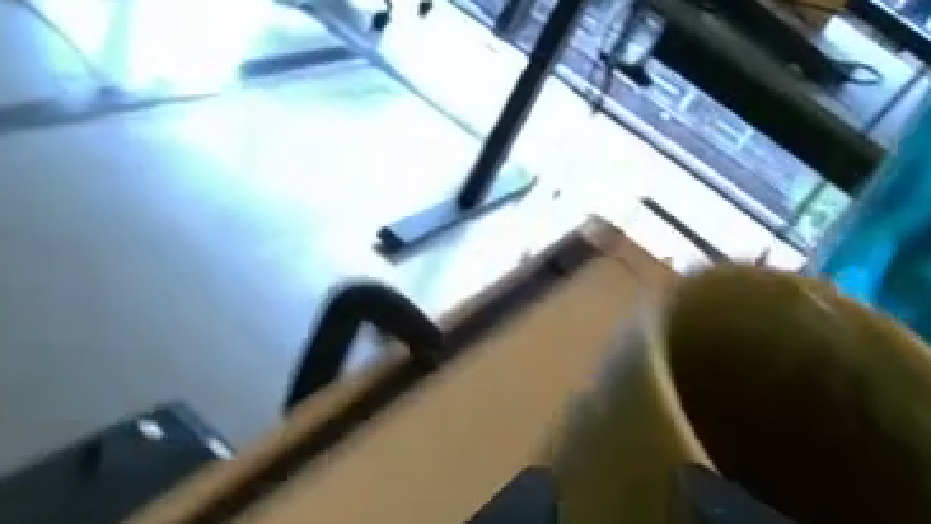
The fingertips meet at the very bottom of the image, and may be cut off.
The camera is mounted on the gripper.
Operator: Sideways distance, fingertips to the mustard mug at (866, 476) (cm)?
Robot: Right by 5.0 centimetres
